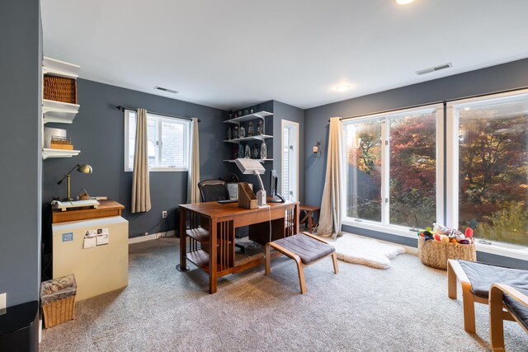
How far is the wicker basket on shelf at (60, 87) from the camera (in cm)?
224.6
